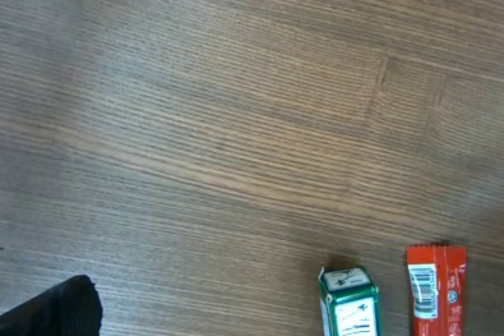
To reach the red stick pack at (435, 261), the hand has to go right.
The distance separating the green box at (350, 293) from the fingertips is fourteen centimetres.
